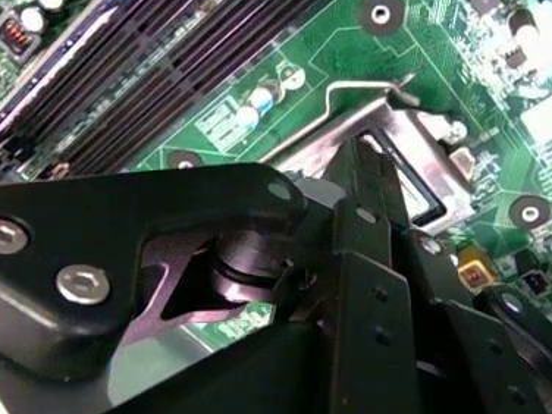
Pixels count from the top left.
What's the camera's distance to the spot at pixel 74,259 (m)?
0.078 m.
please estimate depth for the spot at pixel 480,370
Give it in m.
I'd say 0.085 m.
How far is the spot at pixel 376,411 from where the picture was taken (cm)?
The spot at pixel 376,411 sits about 6.9 cm away.
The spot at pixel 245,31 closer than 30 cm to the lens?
yes
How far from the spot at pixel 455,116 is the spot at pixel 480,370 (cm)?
9.2 cm or so.
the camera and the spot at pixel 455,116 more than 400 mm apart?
no
